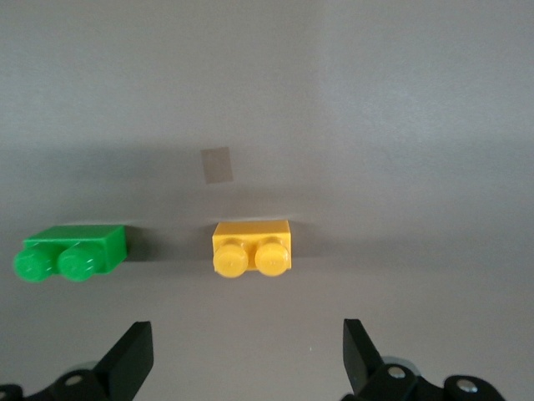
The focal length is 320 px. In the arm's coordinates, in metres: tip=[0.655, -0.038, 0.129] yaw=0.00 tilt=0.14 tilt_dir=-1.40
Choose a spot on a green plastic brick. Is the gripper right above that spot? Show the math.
Green plastic brick: at (77, 252)
Where the gripper would land: (253, 260)
Gap right in the image ≈ -0.131 m
Gap up in the image ≈ 0.010 m
Image right, in the arm's axes = (cos(yaw), sin(yaw)) = (cos(0.00), sin(0.00)) = (1.000, 0.000)
Image up, in the arm's axes = (-sin(yaw), cos(yaw)) = (0.000, 1.000)
Move = gap right * image right + gap up * image up = -0.131 * (1.000, 0.000) + 0.010 * (0.000, 1.000) = (-0.131, 0.010) m
Target = tip + move = (0.655, -0.038) + (-0.131, 0.010) = (0.524, -0.028) m
Distance to move = sqrt((-0.131)^2 + 0.010^2) = 0.131 m
Lined up (within 0.02 m)? 0.131 >= 0.02, so no
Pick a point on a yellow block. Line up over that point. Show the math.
Yellow block: at (245, 246)
Where the gripper would land: (253, 260)
Gap right in the image ≈ -0.006 m
Gap up in the image ≈ 0.006 m
Image right, in the arm's axes = (cos(yaw), sin(yaw)) = (cos(0.00), sin(0.00)) = (1.000, 0.000)
Image up, in the arm's axes = (-sin(yaw), cos(yaw)) = (0.000, 1.000)
Move = gap right * image right + gap up * image up = -0.006 * (1.000, 0.000) + 0.006 * (0.000, 1.000) = (-0.006, 0.006) m
Target = tip + move = (0.655, -0.038) + (-0.006, 0.006) = (0.649, -0.032) m
Distance to move = sqrt((-0.006)^2 + 0.006^2) = 0.008 m
Lined up to begin with (within 0.02 m)? 0.008 < 0.02, so yes
